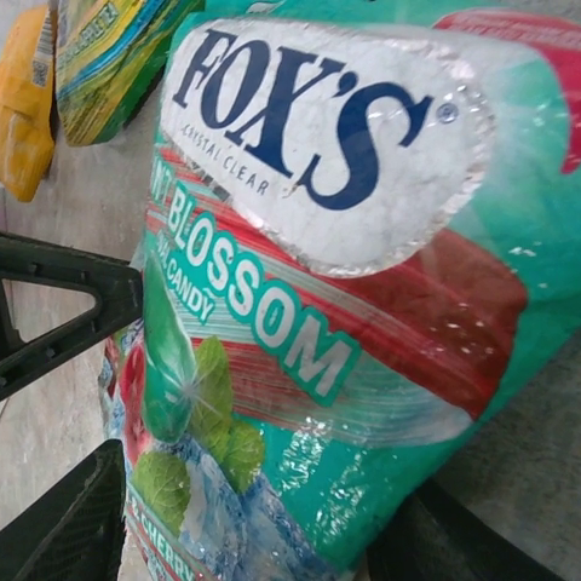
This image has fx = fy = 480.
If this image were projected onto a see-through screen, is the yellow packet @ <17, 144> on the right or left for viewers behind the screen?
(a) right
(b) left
a
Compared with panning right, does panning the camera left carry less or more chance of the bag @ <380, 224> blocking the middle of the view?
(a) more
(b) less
b
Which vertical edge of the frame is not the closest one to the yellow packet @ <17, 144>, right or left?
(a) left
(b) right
b
